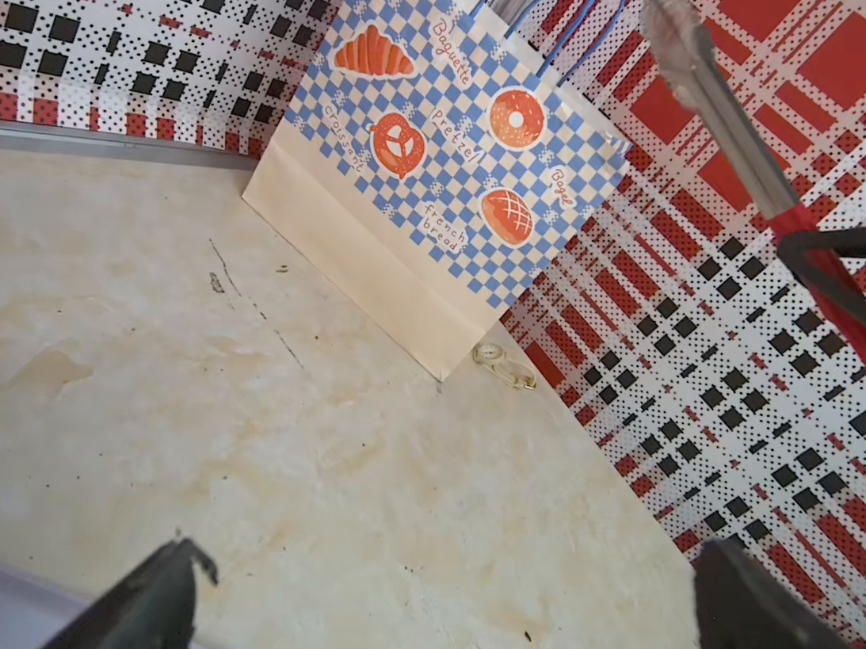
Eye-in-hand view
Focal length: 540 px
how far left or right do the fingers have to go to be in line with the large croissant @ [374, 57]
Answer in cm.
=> 5.5 cm to the left.
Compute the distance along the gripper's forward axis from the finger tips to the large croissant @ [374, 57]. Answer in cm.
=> 42.3 cm.
